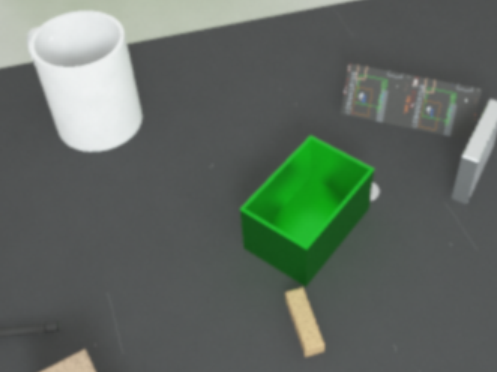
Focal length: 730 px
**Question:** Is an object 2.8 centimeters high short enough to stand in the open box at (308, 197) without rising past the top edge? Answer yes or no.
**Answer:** yes

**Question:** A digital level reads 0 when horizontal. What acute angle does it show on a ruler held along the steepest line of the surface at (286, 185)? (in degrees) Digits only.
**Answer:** 90

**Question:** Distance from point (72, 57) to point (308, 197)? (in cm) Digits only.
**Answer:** 27.0

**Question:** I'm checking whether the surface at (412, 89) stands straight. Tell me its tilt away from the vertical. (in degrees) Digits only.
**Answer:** 29

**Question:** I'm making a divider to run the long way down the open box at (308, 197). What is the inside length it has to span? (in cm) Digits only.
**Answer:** 9.5

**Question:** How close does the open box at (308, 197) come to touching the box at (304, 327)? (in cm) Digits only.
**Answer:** 0.7

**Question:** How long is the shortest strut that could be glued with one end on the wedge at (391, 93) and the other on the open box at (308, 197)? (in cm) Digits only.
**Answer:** 8.9

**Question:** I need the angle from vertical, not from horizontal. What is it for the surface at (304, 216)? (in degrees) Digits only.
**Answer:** 90

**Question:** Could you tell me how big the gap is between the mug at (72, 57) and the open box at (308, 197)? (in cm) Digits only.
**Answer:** 17.1

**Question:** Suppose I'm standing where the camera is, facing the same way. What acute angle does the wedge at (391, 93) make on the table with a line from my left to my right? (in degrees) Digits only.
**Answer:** 19

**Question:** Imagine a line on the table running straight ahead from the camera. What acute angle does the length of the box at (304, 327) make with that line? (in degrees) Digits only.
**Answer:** 12

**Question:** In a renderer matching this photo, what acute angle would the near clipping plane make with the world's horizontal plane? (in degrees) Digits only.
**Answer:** 39

